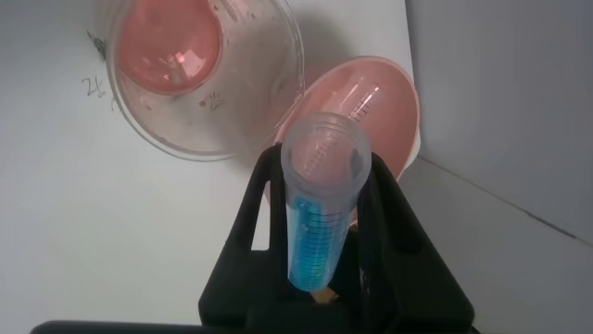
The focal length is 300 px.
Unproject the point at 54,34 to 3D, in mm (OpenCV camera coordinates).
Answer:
(-133, -75, 165)

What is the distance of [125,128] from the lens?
0.207m

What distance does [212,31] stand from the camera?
20.7cm

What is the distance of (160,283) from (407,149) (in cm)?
26.3

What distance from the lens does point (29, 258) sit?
21.1 centimetres

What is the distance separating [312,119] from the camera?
4.58 inches

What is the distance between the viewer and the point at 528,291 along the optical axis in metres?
0.373

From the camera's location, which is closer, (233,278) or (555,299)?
(233,278)

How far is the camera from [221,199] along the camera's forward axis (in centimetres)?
27.7

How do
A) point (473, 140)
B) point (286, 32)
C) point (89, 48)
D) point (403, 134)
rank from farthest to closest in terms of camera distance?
1. point (473, 140)
2. point (403, 134)
3. point (286, 32)
4. point (89, 48)

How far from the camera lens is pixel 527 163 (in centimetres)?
29.7

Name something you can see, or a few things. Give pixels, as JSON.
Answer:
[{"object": "blue tube", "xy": [320, 209]}]

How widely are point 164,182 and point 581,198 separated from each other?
37.1cm

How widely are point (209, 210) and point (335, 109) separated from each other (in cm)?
14.9

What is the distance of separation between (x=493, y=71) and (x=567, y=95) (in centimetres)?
5.7

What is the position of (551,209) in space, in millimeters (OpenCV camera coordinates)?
(267, 40, 309)

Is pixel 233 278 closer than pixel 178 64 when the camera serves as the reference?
Yes

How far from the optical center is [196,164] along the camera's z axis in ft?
0.814
